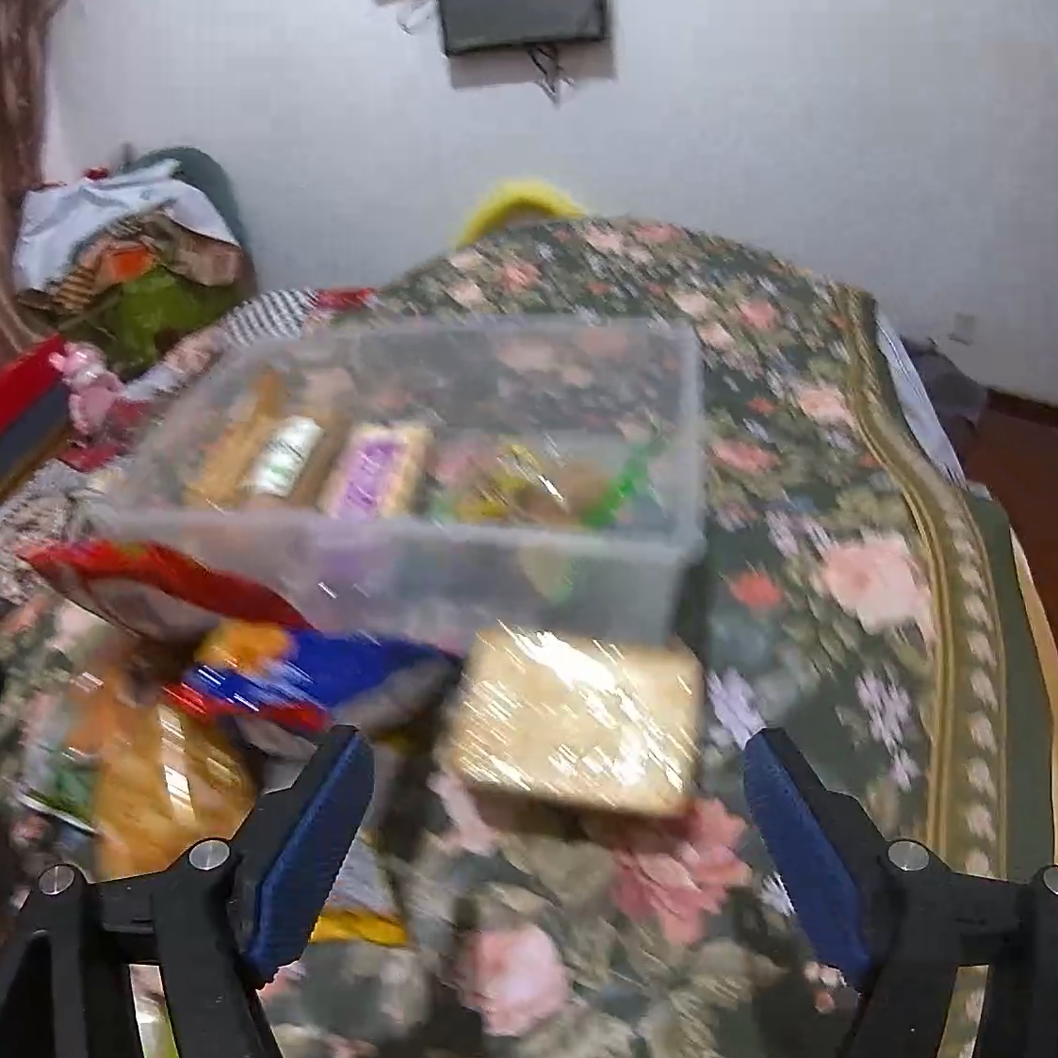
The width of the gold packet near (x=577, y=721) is 7.4 centimetres.
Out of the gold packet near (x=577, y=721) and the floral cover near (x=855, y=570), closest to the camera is the gold packet.
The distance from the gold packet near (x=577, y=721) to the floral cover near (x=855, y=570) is 14.1 centimetres.
